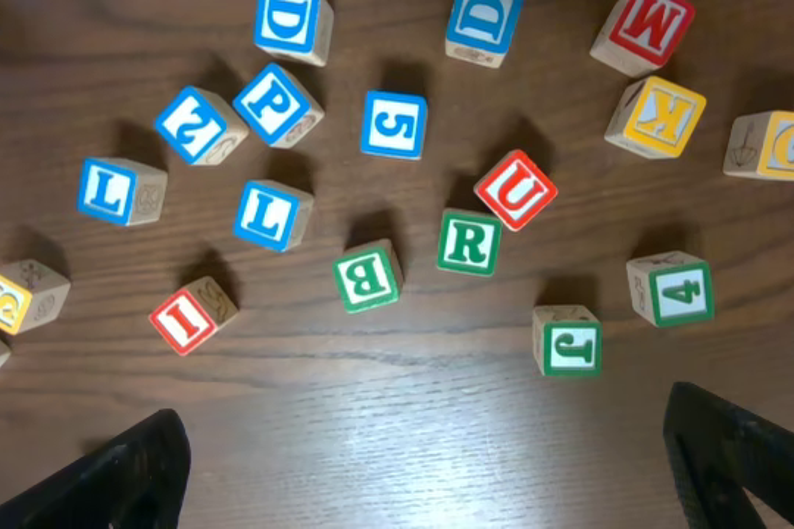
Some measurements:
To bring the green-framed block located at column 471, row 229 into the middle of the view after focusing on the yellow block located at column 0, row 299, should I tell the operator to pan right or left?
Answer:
right
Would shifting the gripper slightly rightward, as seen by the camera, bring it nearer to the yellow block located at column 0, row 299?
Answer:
no
